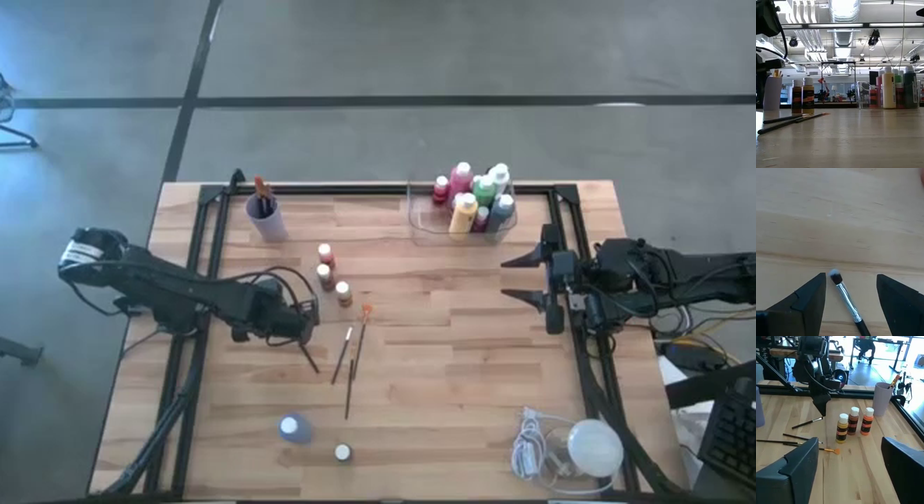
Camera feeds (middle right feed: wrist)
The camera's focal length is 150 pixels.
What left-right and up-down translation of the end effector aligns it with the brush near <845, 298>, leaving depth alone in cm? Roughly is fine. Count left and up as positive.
[0, -3]
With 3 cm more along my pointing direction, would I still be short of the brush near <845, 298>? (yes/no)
no
